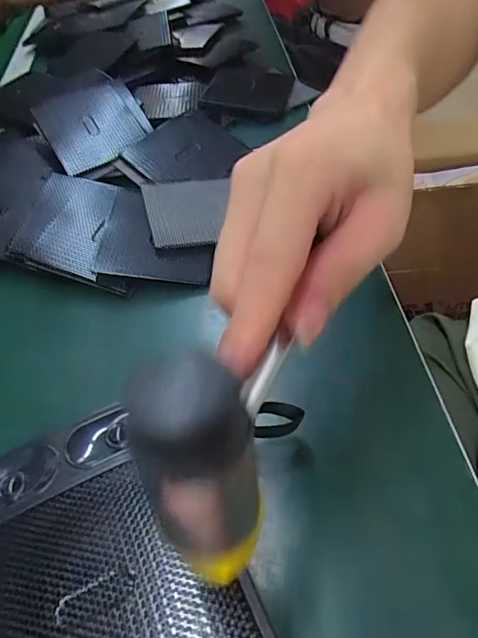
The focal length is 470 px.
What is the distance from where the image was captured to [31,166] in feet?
1.618

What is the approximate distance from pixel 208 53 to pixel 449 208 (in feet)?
1.321

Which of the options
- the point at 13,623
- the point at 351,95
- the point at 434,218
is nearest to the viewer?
the point at 13,623

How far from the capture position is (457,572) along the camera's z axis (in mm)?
252

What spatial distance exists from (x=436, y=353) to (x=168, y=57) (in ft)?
1.665

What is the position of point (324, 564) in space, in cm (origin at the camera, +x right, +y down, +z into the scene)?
(4.8, 13.7, 26.4)

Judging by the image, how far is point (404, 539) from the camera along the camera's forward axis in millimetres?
267

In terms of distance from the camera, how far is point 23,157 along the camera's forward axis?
0.504 metres

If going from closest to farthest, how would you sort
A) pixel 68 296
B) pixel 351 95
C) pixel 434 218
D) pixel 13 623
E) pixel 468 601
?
pixel 13 623 → pixel 351 95 → pixel 468 601 → pixel 68 296 → pixel 434 218

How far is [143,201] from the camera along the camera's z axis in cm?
45.0

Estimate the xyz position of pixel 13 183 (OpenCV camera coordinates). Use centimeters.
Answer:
(-23.7, -14.3, 48.5)

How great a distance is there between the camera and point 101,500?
216 mm

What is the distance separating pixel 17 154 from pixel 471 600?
0.561m

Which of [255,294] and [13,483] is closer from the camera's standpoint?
[255,294]

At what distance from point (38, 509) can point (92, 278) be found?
220 millimetres

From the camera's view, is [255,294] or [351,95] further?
[351,95]

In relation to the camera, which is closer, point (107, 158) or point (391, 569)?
point (391, 569)

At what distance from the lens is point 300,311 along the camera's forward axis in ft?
0.571

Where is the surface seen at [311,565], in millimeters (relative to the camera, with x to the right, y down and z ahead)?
(40, 137, 264)

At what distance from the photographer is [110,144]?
49.5 centimetres

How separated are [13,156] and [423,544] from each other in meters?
0.531

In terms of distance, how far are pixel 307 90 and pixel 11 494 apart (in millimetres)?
544

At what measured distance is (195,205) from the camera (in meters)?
0.449
